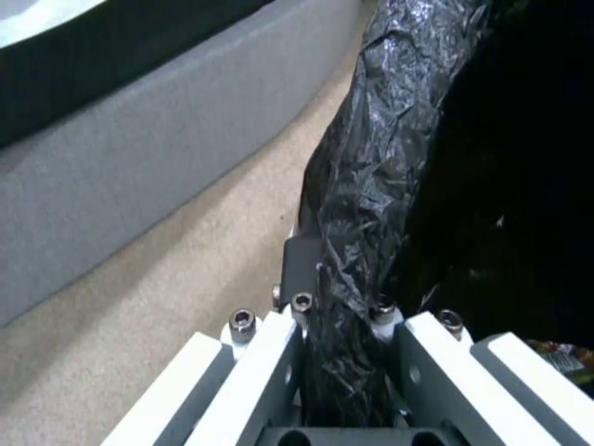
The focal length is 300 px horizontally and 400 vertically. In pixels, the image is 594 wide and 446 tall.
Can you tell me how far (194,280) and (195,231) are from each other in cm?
7.3

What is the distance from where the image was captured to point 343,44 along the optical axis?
0.810 metres

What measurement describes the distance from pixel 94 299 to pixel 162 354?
0.122m

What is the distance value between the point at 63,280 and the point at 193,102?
0.851 feet

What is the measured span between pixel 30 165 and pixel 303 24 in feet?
1.532

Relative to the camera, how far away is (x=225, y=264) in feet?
1.526

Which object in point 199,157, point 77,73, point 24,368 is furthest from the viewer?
point 199,157

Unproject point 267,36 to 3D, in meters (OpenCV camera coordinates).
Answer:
(-0.053, -0.241, 0.514)

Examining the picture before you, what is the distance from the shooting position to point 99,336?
0.396m

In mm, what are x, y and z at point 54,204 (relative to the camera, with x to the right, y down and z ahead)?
(-294, -20, 363)

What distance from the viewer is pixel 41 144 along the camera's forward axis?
325 mm

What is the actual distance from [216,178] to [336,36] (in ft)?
1.372

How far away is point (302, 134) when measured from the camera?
25.50 inches

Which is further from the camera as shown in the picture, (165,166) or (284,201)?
(284,201)

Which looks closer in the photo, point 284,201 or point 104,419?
point 104,419

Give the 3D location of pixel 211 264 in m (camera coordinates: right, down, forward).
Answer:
(-0.133, 0.044, 0.463)

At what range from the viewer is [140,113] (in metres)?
0.393

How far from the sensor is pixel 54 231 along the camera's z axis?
1.242 feet

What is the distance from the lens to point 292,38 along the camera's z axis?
57.2cm

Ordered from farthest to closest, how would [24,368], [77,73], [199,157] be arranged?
[199,157] > [24,368] > [77,73]

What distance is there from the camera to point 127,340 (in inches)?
15.57

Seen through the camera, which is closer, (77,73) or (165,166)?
(77,73)

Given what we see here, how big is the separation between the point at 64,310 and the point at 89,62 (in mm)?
253
